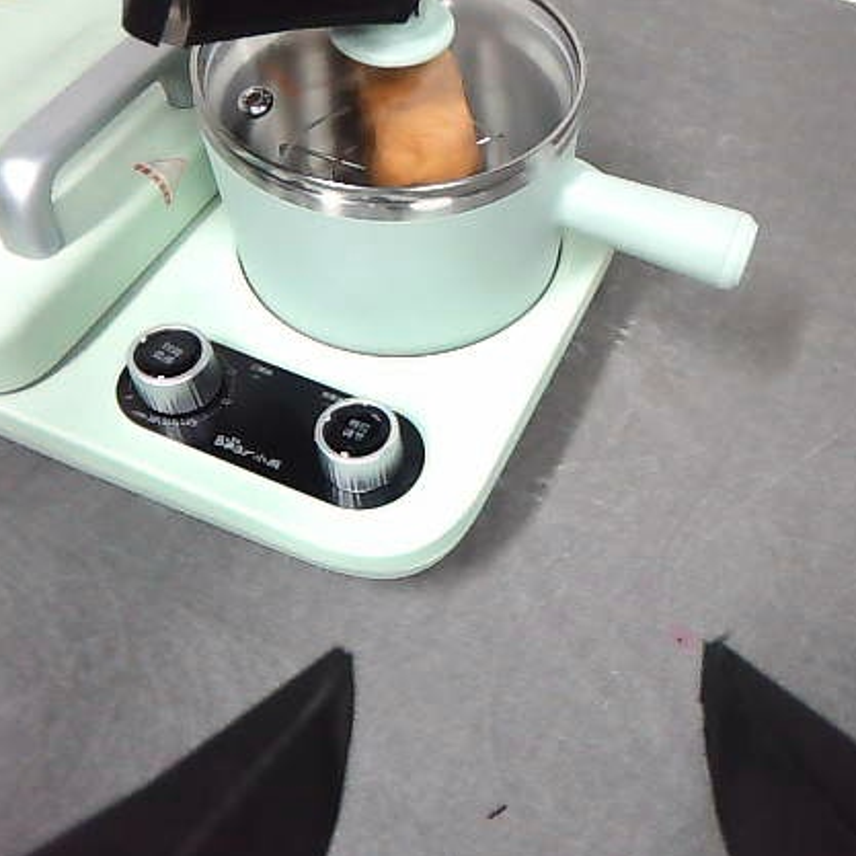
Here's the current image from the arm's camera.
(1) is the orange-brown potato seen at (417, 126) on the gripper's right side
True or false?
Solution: False.
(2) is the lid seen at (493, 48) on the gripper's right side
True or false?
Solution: False.
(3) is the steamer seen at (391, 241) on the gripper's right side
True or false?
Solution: False.
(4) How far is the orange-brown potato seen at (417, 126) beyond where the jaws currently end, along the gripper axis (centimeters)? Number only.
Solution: 28.9
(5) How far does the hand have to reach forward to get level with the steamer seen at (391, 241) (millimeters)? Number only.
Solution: 248
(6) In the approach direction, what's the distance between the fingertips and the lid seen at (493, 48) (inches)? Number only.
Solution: 13.0
